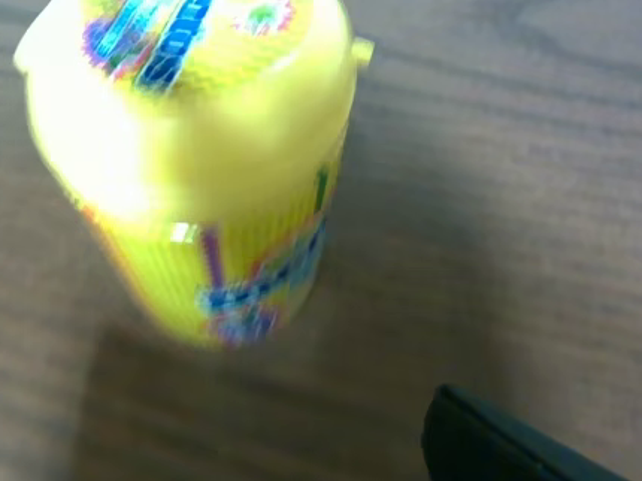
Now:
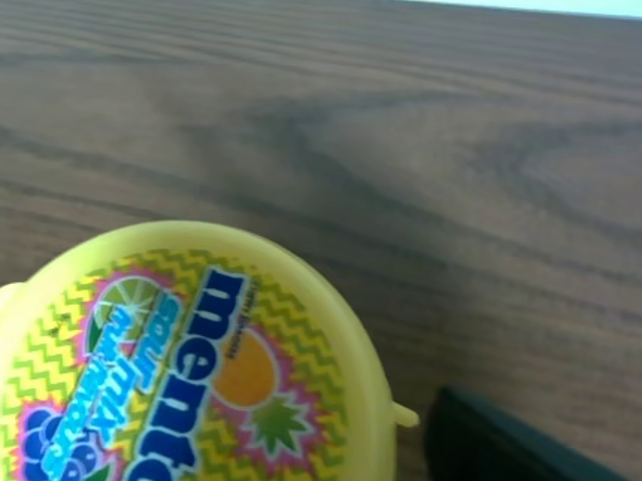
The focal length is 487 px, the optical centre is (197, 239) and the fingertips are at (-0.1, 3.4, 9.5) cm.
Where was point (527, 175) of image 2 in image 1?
[524, 23]
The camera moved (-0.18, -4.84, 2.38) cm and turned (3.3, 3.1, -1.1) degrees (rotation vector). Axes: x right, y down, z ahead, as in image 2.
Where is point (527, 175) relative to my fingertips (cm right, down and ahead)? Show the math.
Same point in image 1: (524, 23)
Lens distortion: small
Corrected for the turn = (524, 23) rotated by (-3.3, -3.1, 1.1) degrees = (484, 68)
Shift in y = 68 - 175 = -107 px
Pixels from centre = 68 - 239 = -171 px
Depth = (focal length * move down - pixels from centre * move ahead) / shift = (487 * (-4.84) - (-171) * 2.38) / (-107) = (-2357.08 - (-406.98)) / (-107) = -1950.1 / (-107) = 18.2 cm
Right of the camera ≈ 12.5 cm
Down from the camera ≈ -2.4 cm
From the fingertips = (right, down, depth) - fingertips = (12.5, -2.4, 18.2) - (-0.1, 3.4, 9.5) = (12.6, -5.8, 8.7) cm
Would closing now pinch that exact spot? no
